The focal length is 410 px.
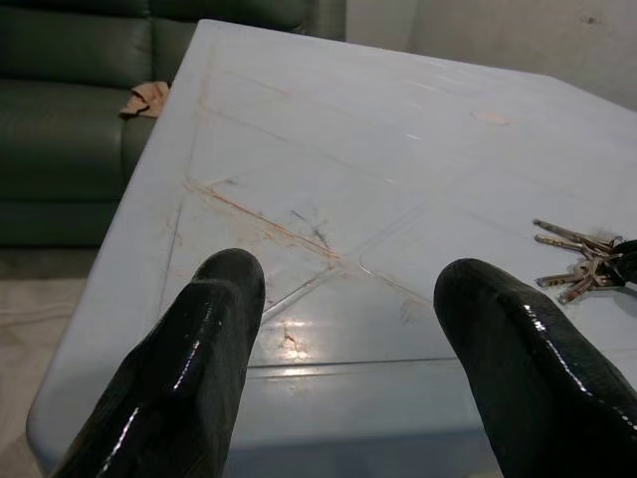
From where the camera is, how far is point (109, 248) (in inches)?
8.22

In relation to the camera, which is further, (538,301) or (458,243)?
(458,243)

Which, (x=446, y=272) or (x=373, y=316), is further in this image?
(x=373, y=316)

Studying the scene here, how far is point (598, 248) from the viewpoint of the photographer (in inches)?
11.17

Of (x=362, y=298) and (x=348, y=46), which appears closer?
(x=362, y=298)

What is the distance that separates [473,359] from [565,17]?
1194 mm

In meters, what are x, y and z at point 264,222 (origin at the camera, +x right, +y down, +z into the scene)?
(-0.036, -0.008, 0.249)

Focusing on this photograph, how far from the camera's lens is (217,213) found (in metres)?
0.249

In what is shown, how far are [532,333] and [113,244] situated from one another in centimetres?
20.4

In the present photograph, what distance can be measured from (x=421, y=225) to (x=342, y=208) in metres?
0.055

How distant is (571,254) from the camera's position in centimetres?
27.7

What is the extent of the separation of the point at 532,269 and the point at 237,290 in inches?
8.98

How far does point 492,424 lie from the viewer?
0.079 meters

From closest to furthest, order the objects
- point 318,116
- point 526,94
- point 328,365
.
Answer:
point 328,365 → point 318,116 → point 526,94

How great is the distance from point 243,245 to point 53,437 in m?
0.122

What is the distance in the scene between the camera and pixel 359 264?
23.1cm

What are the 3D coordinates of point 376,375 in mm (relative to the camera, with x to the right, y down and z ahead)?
(23, 59, 170)

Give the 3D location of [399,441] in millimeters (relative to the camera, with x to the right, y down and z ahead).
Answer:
(29, 77, 152)

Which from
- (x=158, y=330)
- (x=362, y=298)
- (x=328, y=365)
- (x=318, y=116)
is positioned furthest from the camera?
(x=318, y=116)

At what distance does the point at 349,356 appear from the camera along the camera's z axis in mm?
177

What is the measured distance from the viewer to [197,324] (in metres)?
0.068

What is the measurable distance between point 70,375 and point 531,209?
32.2 centimetres

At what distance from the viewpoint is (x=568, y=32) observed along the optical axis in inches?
38.33
